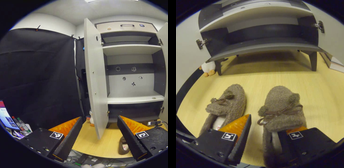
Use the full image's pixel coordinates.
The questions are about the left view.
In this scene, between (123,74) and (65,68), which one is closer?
(123,74)

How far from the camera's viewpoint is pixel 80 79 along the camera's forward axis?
3.888ft

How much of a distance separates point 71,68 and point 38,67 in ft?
1.656

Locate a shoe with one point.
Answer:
(123, 147)

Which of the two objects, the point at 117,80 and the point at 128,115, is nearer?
the point at 128,115

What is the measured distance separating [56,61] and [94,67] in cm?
75.0

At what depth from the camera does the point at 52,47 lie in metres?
0.808

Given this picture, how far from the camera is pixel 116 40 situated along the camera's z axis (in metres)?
0.568

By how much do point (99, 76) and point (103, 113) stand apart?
0.791 ft

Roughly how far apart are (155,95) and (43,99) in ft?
3.690

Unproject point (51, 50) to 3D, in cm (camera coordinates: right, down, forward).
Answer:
(-44.4, -46.4, 80.1)

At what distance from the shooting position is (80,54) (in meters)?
1.110

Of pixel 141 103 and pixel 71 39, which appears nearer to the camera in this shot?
pixel 141 103

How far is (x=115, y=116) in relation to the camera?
0.541 meters

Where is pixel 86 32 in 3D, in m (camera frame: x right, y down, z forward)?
(-0.006, -0.241, 0.241)

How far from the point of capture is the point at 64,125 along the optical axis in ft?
0.370

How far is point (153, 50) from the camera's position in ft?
1.105

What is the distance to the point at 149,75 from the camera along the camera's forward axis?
1.710 feet
